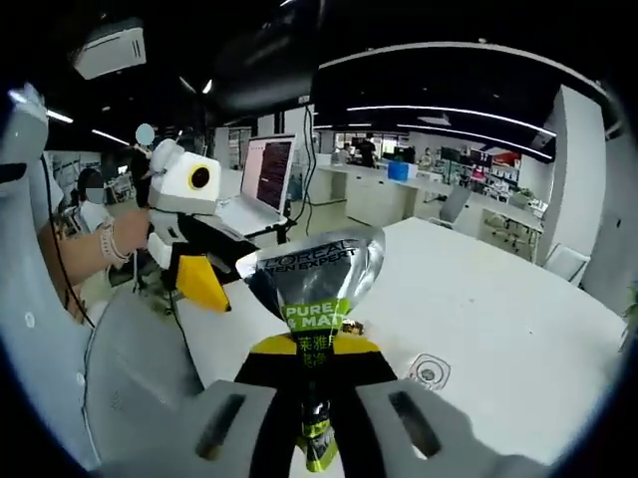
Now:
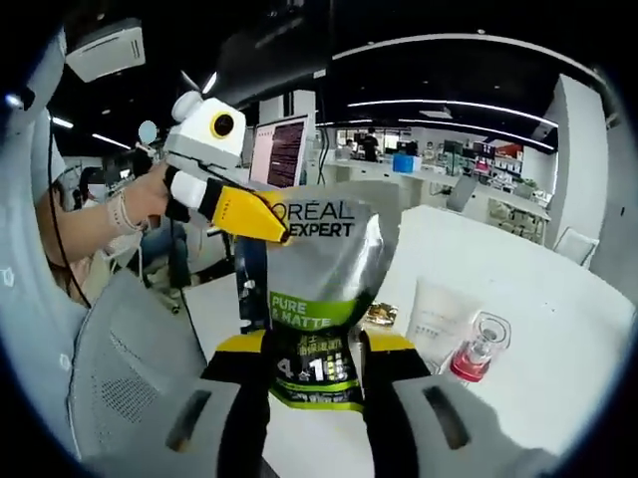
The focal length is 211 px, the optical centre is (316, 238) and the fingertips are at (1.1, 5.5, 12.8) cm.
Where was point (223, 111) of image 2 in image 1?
[200, 164]
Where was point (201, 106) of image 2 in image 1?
[179, 159]
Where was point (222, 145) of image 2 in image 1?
[200, 195]
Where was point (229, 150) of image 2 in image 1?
[207, 198]
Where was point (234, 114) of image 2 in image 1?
[211, 165]
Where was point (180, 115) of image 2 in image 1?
[160, 164]
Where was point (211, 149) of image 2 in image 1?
[190, 200]
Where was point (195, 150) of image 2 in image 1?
[174, 204]
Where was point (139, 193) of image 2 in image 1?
[126, 230]
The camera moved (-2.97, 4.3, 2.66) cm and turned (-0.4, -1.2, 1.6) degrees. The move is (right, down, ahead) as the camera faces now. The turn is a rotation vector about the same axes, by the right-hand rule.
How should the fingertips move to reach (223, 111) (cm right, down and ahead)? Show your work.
Same point in image 1: (200, 164)
Lens distortion: too large to triangulate
Depth ≈ 15.5 cm
Right of the camera ≈ -8.6 cm
Down from the camera ≈ -11.9 cm
From the fingertips = (right, down, depth) - fingertips = (-8.6, -11.9, 15.5) - (1.1, 5.5, 12.8) = (-9.7, -17.4, 2.7) cm
Between the fingers? no
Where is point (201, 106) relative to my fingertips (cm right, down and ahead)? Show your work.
Same point in image 1: (179, 159)
Lens distortion: too large to triangulate
Depth ≈ 14.1 cm
Right of the camera ≈ -10.4 cm
Down from the camera ≈ -12.0 cm
From the fingertips = (right, down, depth) - fingertips = (-10.4, -12.0, 14.1) - (1.1, 5.5, 12.8) = (-11.5, -17.5, 1.3) cm
Between the fingers? no
